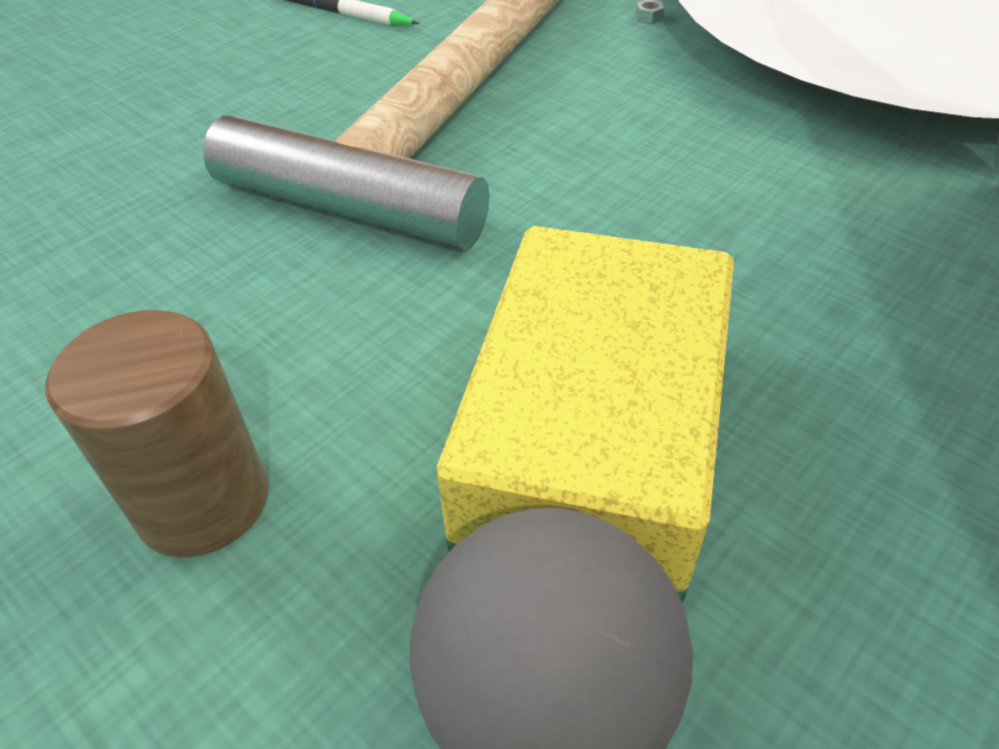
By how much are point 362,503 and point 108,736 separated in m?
0.080

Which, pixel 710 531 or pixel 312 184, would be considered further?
pixel 312 184

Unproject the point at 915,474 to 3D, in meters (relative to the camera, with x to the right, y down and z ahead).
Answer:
(0.116, 0.028, 0.224)

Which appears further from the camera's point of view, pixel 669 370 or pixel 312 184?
pixel 312 184

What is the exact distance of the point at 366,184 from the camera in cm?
28.7

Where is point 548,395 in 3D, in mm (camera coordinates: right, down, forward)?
(12, 5, 196)

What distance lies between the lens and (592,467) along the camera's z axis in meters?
0.181

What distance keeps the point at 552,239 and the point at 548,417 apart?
0.068 meters

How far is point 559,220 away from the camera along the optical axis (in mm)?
306

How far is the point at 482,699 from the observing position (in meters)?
0.138

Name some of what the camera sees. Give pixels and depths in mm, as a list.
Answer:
- hammer (388, 128): 310 mm
- sponge (597, 393): 196 mm

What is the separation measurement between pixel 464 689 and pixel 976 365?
19.9 centimetres

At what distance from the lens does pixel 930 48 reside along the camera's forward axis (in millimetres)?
383

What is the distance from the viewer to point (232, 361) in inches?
10.24

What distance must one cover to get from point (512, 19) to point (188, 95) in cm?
15.7

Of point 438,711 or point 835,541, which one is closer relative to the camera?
point 438,711

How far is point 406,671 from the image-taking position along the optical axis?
0.623 feet

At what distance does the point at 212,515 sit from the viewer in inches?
7.95
